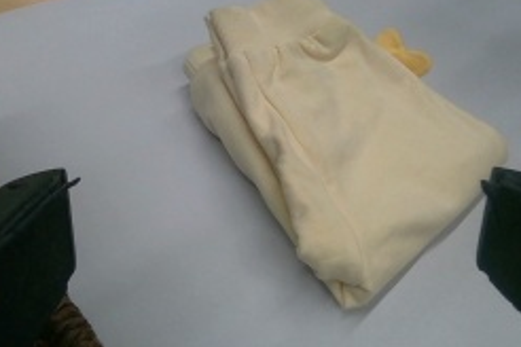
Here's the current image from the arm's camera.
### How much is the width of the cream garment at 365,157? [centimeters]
18.5 cm.

